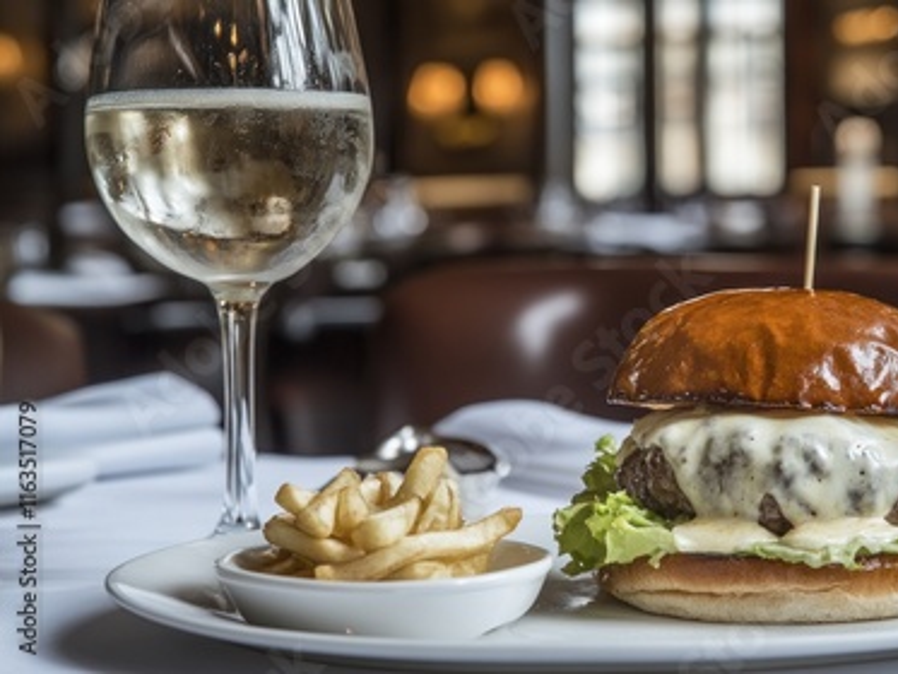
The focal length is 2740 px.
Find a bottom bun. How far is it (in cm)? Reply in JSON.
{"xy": [795, 588], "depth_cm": 82.1}
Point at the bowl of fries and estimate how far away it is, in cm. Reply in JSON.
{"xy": [386, 559], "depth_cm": 76.3}
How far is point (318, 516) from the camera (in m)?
0.766
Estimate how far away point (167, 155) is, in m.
0.938
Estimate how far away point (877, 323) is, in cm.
87.8
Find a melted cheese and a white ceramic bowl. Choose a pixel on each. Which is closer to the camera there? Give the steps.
Melted cheese: pixel (793, 460), depth ≈ 85.3 cm
White ceramic bowl: pixel (391, 598), depth ≈ 75.1 cm
Compare the depths: 75.1 < 85.3
Answer: white ceramic bowl
